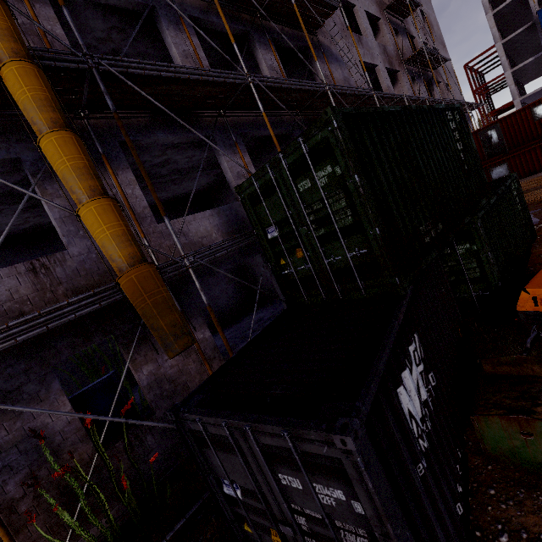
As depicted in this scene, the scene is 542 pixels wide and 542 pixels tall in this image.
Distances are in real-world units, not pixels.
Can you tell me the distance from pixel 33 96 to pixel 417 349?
5.79 meters

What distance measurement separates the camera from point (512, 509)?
10.1 feet

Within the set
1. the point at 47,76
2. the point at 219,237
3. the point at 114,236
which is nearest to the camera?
the point at 114,236

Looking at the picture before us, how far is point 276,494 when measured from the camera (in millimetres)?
2641

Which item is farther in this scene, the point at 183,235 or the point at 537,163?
the point at 537,163

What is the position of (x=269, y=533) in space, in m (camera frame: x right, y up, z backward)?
(-0.01, -2.98, -3.07)

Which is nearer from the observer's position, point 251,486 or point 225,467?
point 251,486

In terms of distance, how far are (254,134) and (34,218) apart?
28.2 ft

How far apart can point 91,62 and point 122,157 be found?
6.72ft

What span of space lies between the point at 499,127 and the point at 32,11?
86.0ft

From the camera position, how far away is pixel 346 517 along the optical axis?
218 centimetres

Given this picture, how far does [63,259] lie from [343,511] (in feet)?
20.5

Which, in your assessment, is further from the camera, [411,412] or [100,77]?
[100,77]

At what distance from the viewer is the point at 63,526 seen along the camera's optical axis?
480 cm

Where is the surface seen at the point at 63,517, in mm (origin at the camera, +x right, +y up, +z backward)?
(-3337, -3978, -4367)

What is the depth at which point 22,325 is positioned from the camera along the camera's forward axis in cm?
370

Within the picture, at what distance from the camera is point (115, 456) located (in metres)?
5.25

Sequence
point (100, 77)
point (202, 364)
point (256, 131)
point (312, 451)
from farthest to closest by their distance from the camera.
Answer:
point (256, 131), point (202, 364), point (100, 77), point (312, 451)

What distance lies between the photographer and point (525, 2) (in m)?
37.7

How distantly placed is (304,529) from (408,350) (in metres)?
2.11

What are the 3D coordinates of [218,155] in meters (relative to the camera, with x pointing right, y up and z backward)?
(-1.67, 3.71, -8.70)

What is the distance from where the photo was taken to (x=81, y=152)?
3477 millimetres

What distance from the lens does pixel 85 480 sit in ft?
13.0
